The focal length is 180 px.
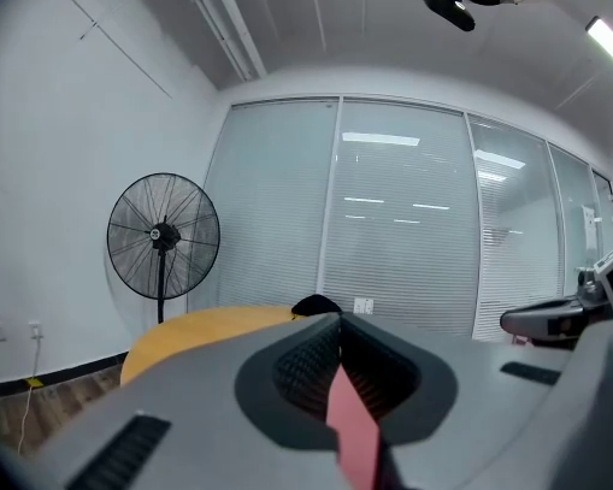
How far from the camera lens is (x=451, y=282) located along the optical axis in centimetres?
94.8

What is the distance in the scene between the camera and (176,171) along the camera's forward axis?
127.2 cm

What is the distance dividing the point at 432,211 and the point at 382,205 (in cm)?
35.1

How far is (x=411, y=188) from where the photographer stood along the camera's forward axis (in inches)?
41.10

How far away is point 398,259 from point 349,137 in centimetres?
92.9

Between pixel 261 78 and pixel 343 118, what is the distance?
1015 millimetres

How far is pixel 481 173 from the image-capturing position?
2.991 ft

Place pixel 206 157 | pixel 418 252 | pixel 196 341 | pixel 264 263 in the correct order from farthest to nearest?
1. pixel 206 157
2. pixel 264 263
3. pixel 418 252
4. pixel 196 341

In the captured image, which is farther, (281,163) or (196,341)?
(281,163)

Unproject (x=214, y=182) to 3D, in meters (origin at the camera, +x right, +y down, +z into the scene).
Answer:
(-0.757, -0.493, 1.386)

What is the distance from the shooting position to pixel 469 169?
0.941 meters

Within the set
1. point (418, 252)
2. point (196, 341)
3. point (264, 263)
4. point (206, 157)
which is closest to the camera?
point (196, 341)

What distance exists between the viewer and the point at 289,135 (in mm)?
1271

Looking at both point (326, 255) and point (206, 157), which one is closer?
point (326, 255)

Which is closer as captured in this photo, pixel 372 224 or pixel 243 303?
pixel 372 224

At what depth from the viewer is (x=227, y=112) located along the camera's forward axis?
141.9 cm

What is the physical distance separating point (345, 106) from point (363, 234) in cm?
104.6

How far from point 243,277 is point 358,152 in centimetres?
119.2

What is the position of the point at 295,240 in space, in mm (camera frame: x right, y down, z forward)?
(-72, -31, 1201)

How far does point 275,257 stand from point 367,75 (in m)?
1.734

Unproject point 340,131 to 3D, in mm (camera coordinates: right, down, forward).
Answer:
(231, -842, 1181)

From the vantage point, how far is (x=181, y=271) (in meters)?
1.100

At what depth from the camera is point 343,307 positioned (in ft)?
3.605
